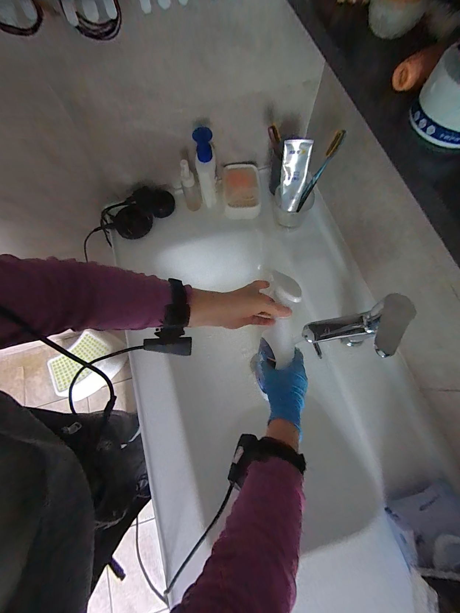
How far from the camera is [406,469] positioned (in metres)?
0.411

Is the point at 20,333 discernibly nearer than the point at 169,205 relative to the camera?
Yes

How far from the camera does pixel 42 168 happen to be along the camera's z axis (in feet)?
1.664

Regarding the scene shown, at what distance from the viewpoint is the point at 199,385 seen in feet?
2.066

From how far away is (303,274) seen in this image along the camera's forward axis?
1.929 feet

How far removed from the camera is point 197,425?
0.600 metres

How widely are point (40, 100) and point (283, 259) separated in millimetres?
528

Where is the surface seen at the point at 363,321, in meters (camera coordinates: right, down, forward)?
(0.217, 0.024, 0.400)

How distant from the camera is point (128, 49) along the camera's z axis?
1.064ft

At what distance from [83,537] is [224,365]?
417 millimetres

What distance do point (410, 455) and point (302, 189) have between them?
0.530 meters

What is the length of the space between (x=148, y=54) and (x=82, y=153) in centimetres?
24.7

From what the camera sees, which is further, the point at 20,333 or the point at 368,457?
the point at 368,457

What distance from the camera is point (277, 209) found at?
0.553m

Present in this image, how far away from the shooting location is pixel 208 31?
0.356m

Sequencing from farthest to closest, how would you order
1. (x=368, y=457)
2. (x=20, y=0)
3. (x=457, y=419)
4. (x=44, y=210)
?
(x=44, y=210) > (x=368, y=457) > (x=457, y=419) > (x=20, y=0)

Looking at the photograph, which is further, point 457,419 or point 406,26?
point 457,419

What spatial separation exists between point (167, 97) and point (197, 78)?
5.9 centimetres

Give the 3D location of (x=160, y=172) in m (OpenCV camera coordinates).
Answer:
(-0.163, -0.313, 0.572)

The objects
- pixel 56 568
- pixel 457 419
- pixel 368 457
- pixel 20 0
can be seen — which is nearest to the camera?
pixel 56 568

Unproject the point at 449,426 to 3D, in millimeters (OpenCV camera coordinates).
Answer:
(351, 192, 393)

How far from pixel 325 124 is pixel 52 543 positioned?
688 mm

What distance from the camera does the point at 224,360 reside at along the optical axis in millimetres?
634
